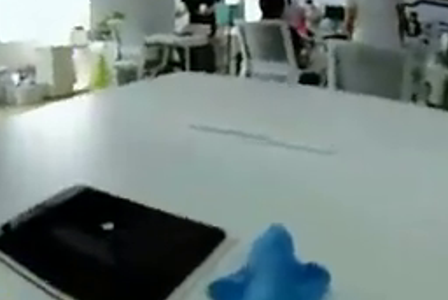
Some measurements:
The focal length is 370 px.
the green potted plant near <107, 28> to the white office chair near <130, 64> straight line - 28.5 in.
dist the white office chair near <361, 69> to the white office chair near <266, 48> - 30.5 in.
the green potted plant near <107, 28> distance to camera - 155.3 in.
